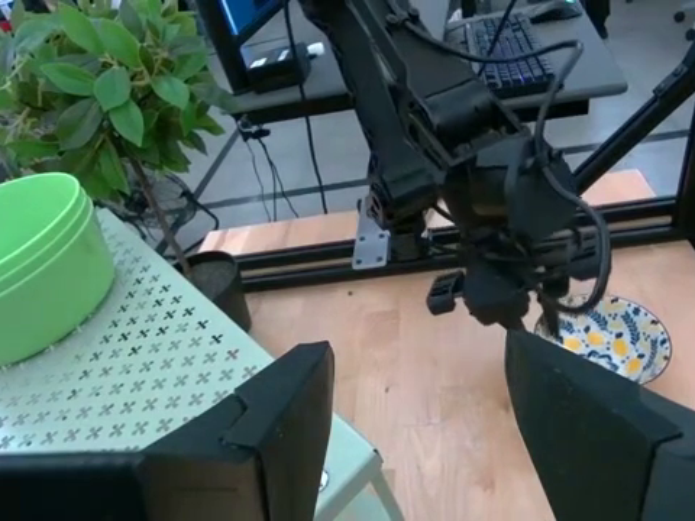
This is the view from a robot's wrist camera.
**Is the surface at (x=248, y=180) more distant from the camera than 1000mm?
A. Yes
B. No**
A

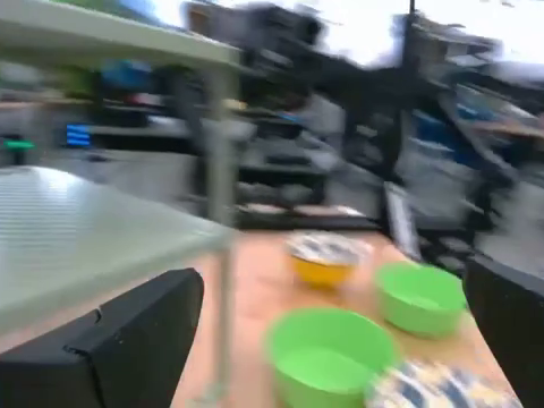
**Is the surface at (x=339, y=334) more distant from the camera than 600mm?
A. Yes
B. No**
B

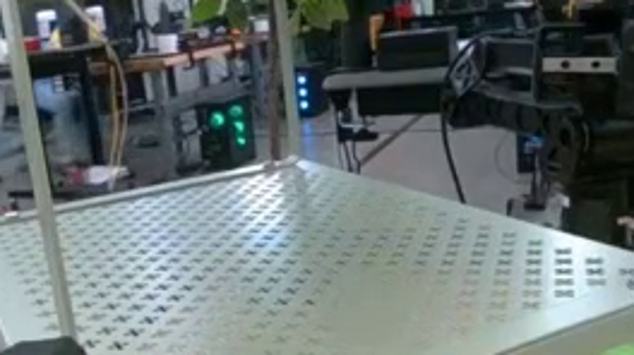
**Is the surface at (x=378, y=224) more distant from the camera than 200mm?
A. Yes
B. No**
A

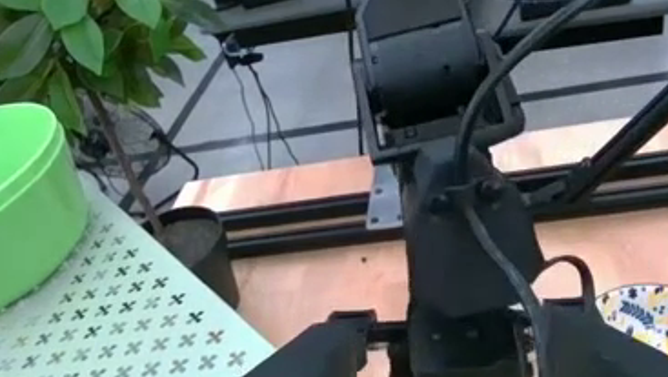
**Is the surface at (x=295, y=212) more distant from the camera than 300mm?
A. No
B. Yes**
B

